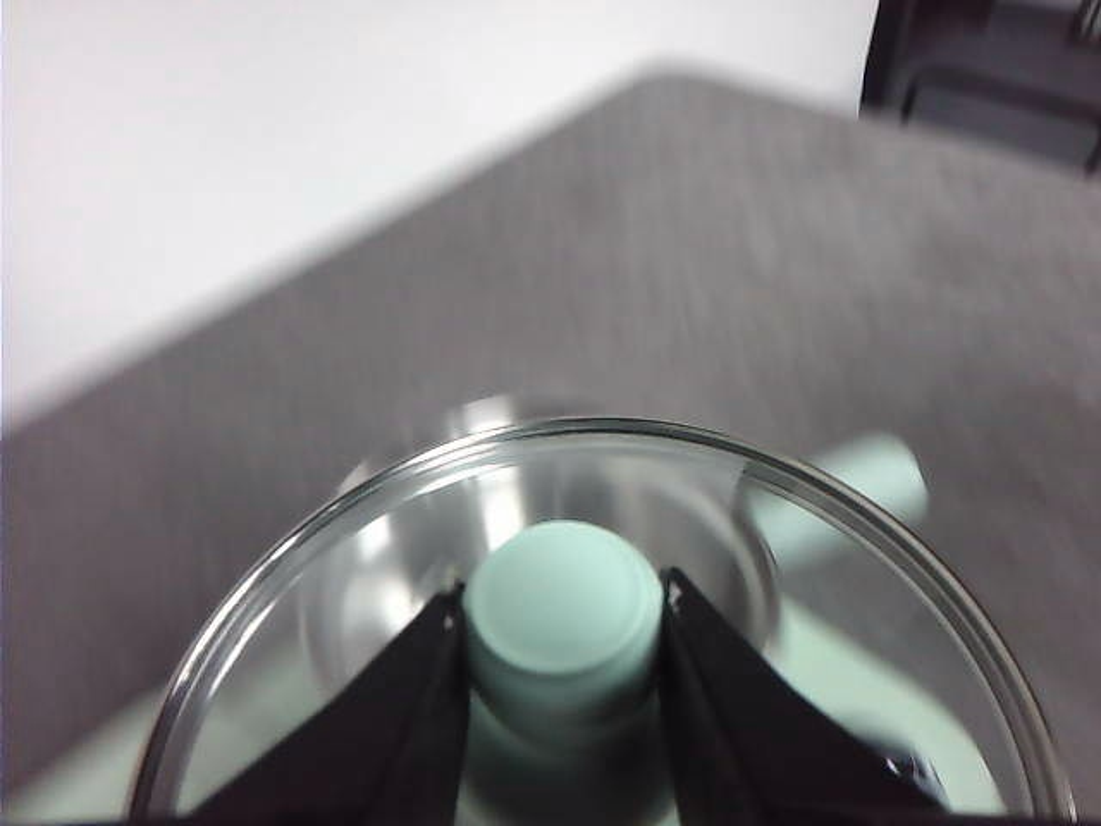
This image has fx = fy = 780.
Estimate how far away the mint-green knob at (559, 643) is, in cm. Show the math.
True size ≈ 3.1 cm
Edges: (552, 743), (568, 522)
Size in the image = √((568 - 552)² + (743 - 522)²) = 222 px
Depth = focal length · true size / size in the image = 780 · 3.1 / 222 = 10.9 cm
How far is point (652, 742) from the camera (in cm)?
11.2
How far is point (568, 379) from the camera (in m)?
0.525
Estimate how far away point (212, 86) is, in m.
0.519
